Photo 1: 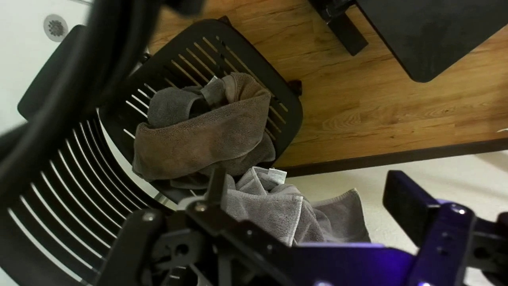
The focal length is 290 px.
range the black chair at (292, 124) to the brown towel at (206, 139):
23.3 centimeters
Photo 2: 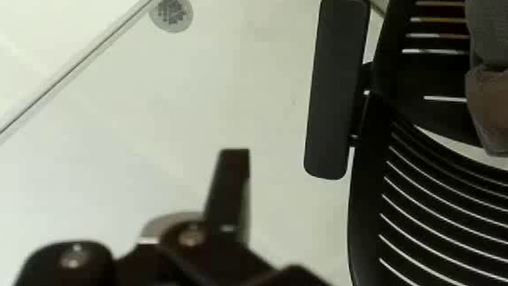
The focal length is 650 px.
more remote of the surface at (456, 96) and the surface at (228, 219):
the surface at (456, 96)
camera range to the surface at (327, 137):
79.1 centimeters
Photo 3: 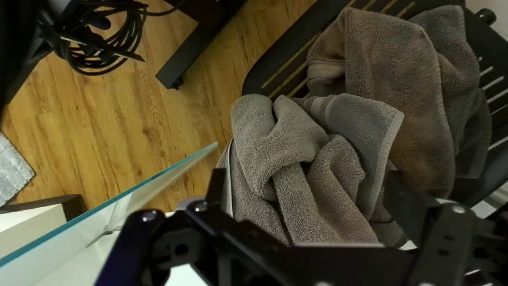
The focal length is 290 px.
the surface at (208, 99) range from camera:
117.5 centimeters
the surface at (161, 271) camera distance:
11.0 centimeters
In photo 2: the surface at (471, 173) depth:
84.6 centimeters
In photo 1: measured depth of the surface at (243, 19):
122.3 centimeters
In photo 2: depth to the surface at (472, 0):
81.1 centimeters
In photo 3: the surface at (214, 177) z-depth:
14.4 centimeters
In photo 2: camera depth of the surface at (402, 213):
75.2 centimeters
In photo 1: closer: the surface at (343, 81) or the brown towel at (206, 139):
the brown towel at (206, 139)
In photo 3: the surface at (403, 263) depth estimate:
8.8 centimeters
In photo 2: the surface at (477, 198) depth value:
81.1 centimeters
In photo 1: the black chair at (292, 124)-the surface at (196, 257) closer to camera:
the surface at (196, 257)
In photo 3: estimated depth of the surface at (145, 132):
125.3 centimeters
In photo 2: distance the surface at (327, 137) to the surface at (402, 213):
12.7 centimeters
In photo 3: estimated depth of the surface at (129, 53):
56.1 centimeters
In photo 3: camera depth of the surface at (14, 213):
127.8 centimeters
